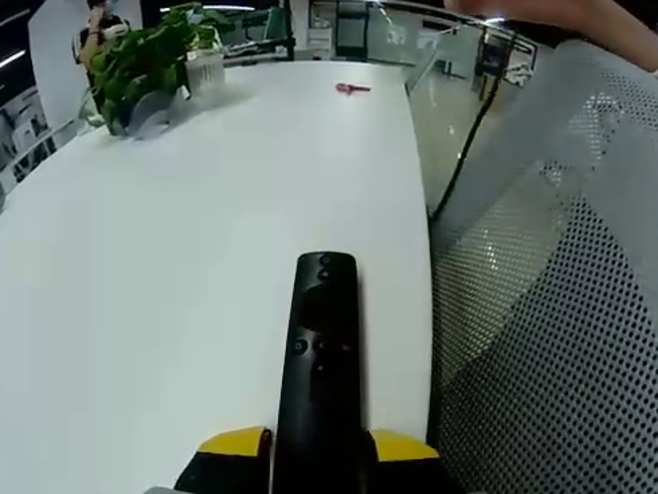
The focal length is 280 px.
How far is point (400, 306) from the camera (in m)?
0.17
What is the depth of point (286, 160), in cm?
30.0
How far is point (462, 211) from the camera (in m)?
0.20
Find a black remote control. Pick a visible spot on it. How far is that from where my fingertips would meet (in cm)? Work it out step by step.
Where the fingertips would meet: at (313, 397), depth ≈ 12.4 cm
Black remote control: at (318, 436), depth ≈ 10.2 cm
Forward = object depth - fingertip depth = 10.2 - 12.4 = -2.2 cm
Right of the fingertips ≈ 0.2 cm
Down from the fingertips ≈ 0.9 cm
Straight-line distance = √(forward² + right² + down²) = √((-2.2)² + 0.2² + 0.9²) = 2.4 cm
